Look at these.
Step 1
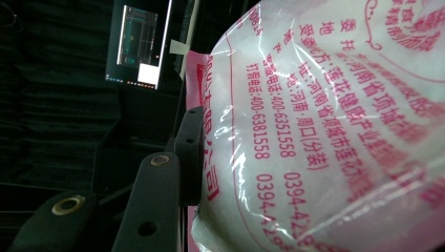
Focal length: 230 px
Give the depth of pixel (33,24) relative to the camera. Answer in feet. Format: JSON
{"answer_ft": 6.0}
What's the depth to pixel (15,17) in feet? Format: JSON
{"answer_ft": 5.9}
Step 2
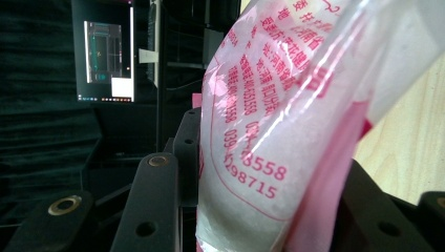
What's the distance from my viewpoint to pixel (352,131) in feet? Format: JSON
{"answer_ft": 0.2}
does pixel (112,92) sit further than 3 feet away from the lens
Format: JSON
{"answer": true}
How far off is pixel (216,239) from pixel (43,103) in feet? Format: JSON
{"answer_ft": 7.6}
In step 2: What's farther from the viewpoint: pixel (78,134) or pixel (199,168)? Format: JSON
{"answer": "pixel (78,134)"}
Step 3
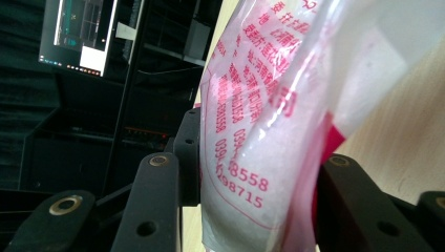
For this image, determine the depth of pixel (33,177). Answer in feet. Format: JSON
{"answer_ft": 4.6}
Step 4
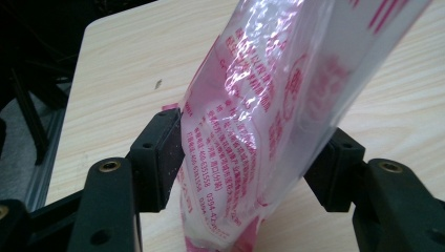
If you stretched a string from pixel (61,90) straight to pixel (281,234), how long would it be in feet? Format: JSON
{"answer_ft": 4.3}
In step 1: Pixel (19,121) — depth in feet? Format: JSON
{"answer_ft": 6.5}
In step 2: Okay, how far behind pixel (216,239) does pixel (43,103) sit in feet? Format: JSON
{"answer_ft": 5.9}
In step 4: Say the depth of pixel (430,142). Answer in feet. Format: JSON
{"answer_ft": 0.5}
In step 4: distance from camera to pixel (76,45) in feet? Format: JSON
{"answer_ft": 4.0}
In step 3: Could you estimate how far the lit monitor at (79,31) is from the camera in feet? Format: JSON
{"answer_ft": 5.1}
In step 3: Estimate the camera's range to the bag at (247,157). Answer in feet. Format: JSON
{"answer_ft": 0.2}
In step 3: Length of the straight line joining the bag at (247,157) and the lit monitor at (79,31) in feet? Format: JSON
{"answer_ft": 6.2}
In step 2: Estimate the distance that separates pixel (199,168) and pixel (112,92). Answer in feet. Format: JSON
{"answer_ft": 6.1}
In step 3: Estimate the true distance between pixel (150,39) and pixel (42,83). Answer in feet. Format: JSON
{"answer_ft": 3.0}
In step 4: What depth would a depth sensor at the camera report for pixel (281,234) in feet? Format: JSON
{"answer_ft": 0.5}
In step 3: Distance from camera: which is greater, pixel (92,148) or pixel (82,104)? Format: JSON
{"answer": "pixel (82,104)"}
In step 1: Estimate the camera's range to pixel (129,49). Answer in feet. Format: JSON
{"answer_ft": 5.6}
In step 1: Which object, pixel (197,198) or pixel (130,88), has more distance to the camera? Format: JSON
{"answer": "pixel (130,88)"}
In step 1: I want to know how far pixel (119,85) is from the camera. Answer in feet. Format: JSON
{"answer_ft": 5.9}
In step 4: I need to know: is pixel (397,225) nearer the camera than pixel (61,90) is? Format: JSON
{"answer": true}
